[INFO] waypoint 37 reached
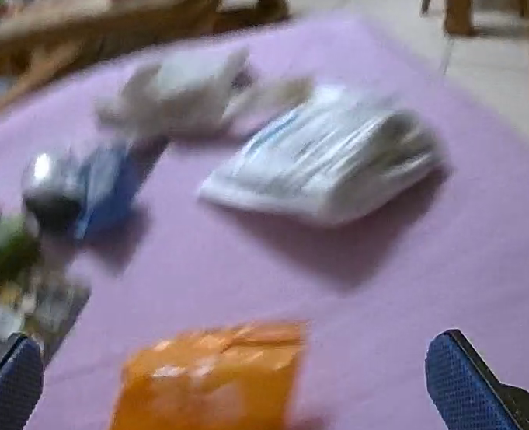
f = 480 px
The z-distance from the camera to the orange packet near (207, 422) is 13.2 centimetres.
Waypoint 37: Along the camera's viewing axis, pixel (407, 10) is 205.0 centimetres out.
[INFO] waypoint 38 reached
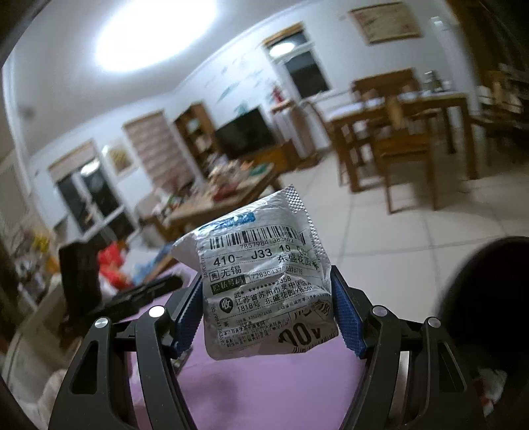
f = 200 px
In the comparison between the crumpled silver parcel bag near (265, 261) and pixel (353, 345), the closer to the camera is pixel (353, 345).
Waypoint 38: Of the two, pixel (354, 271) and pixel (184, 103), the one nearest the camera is pixel (354, 271).
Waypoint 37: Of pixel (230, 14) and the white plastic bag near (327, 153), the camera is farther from pixel (230, 14).
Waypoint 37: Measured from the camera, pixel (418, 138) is 21.4 centimetres away.
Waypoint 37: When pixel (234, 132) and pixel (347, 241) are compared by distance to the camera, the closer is pixel (347, 241).
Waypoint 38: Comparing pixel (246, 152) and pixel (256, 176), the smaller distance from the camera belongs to pixel (256, 176).
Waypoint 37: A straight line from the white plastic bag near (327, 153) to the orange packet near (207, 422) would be 12.4 centimetres long.
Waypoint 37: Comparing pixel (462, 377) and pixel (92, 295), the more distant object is pixel (92, 295).
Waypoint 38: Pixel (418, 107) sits 101.0 centimetres from the camera.
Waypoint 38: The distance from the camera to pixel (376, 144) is 132.0 centimetres.
